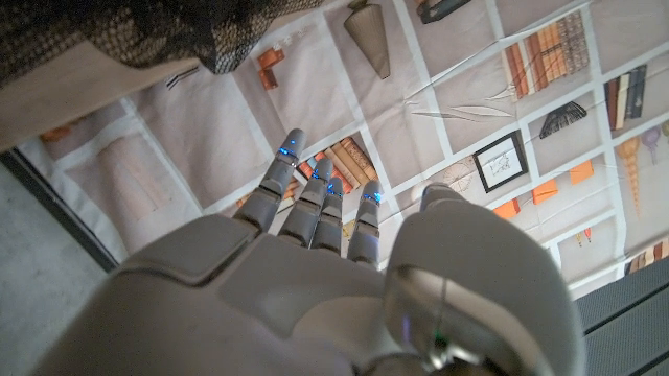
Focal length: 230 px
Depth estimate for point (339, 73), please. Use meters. Approximately 0.450 m
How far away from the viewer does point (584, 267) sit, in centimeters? Approximately 60.8 cm
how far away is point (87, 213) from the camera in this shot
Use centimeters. Approximately 45.5 cm
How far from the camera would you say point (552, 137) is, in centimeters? Approximately 52.1 cm
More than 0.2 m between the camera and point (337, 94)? Yes
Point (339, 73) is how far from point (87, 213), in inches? Approximately 21.8 in
